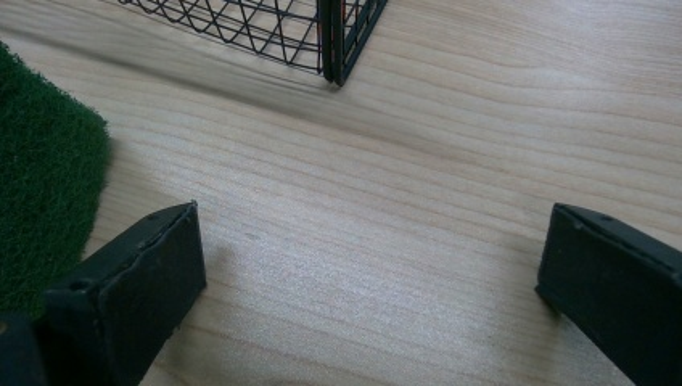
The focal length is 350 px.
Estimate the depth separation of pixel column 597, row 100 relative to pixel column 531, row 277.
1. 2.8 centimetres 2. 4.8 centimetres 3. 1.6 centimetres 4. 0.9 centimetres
1

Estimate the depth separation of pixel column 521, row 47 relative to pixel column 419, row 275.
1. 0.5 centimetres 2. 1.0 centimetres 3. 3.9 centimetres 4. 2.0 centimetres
3

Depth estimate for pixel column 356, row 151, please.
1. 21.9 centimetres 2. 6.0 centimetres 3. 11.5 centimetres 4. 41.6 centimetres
3

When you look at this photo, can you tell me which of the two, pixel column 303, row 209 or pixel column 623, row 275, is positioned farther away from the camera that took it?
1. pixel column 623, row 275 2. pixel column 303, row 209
2

